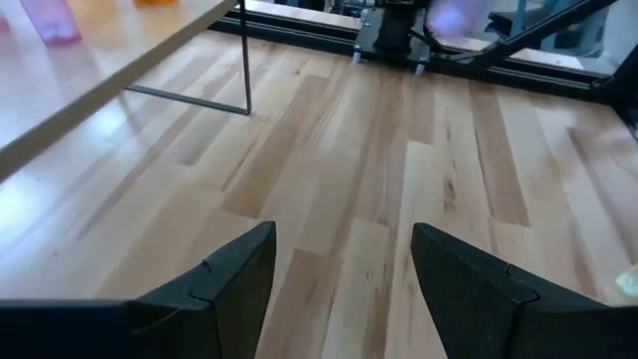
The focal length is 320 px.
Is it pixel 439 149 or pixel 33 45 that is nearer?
pixel 33 45

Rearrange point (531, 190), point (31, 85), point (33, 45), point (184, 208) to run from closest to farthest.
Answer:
point (31, 85)
point (33, 45)
point (184, 208)
point (531, 190)

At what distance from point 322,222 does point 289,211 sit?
3.4cm

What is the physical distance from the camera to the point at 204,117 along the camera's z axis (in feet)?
1.356

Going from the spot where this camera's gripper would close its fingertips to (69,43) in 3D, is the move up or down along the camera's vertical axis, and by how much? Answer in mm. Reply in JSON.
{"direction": "up", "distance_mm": 114}

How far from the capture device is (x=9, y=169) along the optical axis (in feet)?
0.493

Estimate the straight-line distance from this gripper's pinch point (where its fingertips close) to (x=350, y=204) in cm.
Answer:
22.1

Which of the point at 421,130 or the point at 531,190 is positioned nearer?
the point at 531,190

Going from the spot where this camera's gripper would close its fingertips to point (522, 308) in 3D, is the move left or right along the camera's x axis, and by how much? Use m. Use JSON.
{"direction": "right", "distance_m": 0.027}

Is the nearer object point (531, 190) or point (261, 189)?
point (261, 189)

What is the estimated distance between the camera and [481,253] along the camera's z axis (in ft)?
0.268

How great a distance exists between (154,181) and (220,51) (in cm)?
30.6

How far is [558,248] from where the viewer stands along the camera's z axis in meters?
0.311

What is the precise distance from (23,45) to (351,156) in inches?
11.57

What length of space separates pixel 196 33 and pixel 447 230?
0.952 feet

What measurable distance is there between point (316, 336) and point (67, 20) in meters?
0.279

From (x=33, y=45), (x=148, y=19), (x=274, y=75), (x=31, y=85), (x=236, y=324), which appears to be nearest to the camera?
(x=236, y=324)

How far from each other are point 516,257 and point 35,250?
42.5cm

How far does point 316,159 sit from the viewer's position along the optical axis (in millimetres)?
374

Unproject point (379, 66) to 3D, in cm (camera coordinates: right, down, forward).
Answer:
(9.8, -19.8, 54.8)

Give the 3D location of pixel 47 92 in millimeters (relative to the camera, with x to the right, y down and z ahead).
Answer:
(-152, -50, 177)

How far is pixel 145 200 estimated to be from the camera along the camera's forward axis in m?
0.314

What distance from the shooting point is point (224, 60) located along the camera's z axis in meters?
0.522

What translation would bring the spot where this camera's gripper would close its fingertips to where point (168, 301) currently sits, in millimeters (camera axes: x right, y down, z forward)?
(-37, 2, -53)

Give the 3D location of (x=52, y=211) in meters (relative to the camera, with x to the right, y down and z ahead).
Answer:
(-0.250, 0.027, 0.296)

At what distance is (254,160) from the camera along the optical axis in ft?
1.199

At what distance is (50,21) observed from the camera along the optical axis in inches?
8.20
